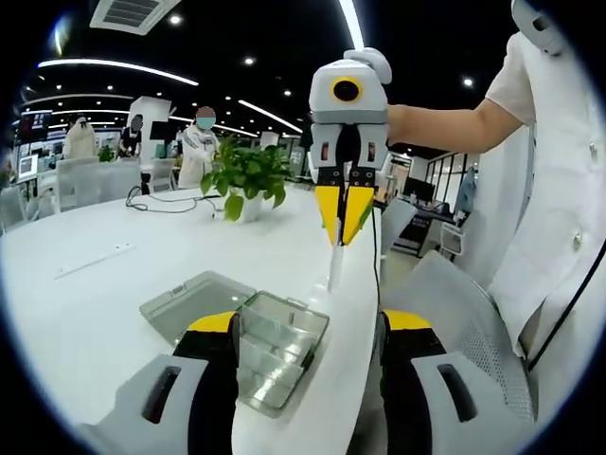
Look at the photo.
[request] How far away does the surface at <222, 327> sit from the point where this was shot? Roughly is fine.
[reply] 8 cm
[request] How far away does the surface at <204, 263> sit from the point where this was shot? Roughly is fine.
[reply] 40 cm
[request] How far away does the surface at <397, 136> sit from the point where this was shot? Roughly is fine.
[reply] 24 cm
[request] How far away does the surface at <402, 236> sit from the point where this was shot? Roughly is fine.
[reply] 290 cm
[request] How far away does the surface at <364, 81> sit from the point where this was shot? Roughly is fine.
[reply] 14 cm
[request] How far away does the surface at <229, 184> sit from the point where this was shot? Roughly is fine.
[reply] 64 cm
